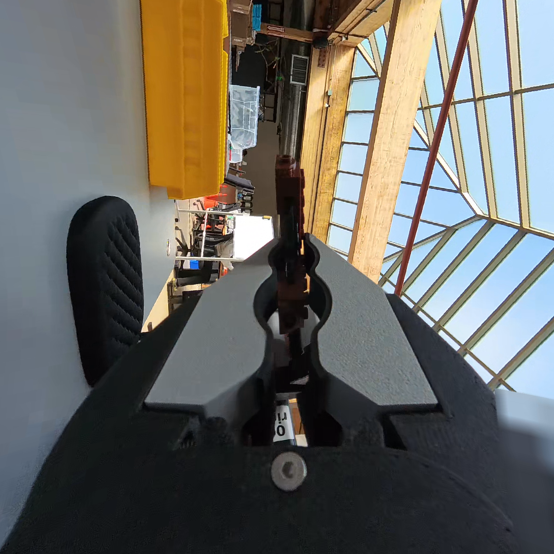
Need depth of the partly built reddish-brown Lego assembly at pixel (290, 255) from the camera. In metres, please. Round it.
0.12m

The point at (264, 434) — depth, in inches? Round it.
10in

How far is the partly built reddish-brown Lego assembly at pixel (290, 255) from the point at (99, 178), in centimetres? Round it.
25cm

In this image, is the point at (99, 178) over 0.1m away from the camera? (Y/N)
Y

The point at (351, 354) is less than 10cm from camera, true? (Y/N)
Y

